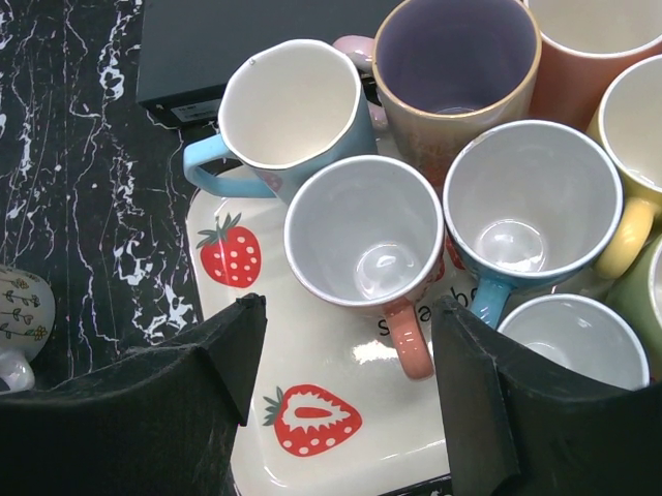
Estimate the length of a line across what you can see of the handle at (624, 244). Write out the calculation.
True size ≈ 4.1 cm
Edge pixels: (606, 278), (647, 201)
Size in the image = √((647 − 606)² + (278 − 201)²) = 87 px
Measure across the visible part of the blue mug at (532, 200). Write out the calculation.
True size ≈ 8.3 cm
Edge pixels: (458, 252), (604, 151)
Size in the image = √((604 − 458)² + (252 − 151)²) = 178 px
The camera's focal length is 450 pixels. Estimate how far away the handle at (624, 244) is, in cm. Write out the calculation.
Depth = focal length × true size ÷ size in the image = 450 × 4.1 ÷ 87 = 21.2 cm
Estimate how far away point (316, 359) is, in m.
0.313
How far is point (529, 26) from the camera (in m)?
0.223
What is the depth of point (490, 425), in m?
0.077
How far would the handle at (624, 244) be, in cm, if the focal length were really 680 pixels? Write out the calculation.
Depth = focal length × true size ÷ size in the image = 680 × 4.1 ÷ 87 = 32.0 cm
